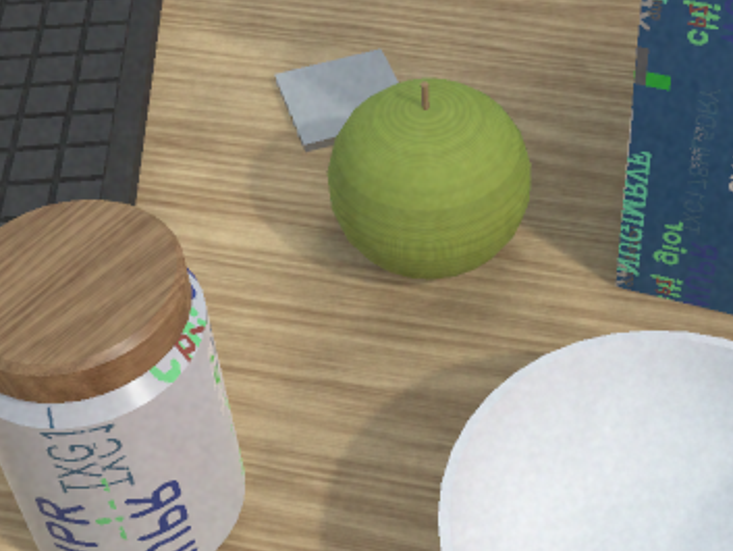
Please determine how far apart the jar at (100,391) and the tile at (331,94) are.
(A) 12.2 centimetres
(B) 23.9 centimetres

(B) 23.9 centimetres

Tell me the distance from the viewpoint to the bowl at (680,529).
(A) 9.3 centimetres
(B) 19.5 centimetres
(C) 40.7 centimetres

(C) 40.7 centimetres

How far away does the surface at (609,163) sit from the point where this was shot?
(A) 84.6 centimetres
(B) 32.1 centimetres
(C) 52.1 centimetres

(C) 52.1 centimetres

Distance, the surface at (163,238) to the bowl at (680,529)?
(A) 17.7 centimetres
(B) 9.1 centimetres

(A) 17.7 centimetres

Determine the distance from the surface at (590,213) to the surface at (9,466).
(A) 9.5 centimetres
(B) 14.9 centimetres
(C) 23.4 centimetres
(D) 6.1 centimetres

(C) 23.4 centimetres

